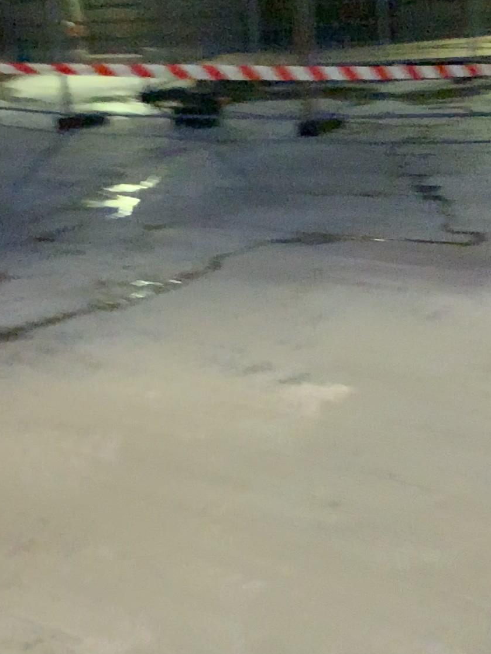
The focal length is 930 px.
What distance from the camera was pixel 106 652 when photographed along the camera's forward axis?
2.19 metres

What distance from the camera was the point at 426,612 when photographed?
2.19 meters

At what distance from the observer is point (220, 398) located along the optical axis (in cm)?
355

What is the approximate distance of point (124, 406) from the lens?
355 cm

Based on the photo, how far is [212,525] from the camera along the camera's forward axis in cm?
268

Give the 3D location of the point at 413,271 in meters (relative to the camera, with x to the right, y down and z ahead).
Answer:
(0.90, -0.30, 4.93)

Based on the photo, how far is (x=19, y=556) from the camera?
263 centimetres

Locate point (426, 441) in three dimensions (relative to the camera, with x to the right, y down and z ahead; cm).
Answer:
(60, 38, 305)

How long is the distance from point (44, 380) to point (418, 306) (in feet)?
5.73

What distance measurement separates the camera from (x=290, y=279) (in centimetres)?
498

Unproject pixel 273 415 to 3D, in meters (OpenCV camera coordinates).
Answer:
(0.10, 0.32, 3.36)

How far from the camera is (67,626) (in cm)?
230

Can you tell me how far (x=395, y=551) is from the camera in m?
2.45
